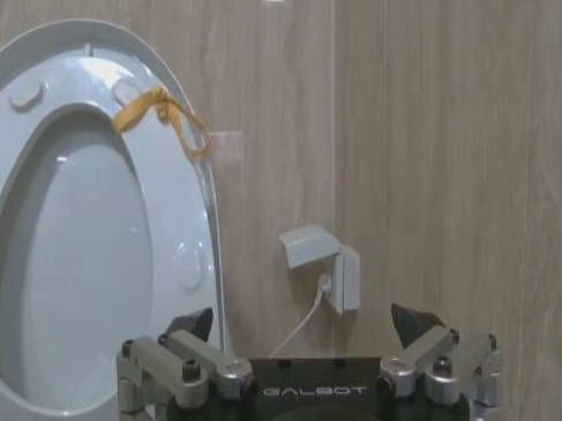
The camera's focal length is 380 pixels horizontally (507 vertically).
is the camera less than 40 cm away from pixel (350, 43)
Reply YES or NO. NO
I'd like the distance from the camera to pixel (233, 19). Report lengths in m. Roughly 0.835 m from the viewpoint.
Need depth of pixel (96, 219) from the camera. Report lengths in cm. The camera is 54.6 cm from pixel (96, 219).
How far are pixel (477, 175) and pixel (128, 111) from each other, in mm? My estimate is 460 mm.
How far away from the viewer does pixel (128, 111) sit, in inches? Around 20.6 in.
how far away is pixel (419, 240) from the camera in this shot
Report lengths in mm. I'd estimate 566 mm.
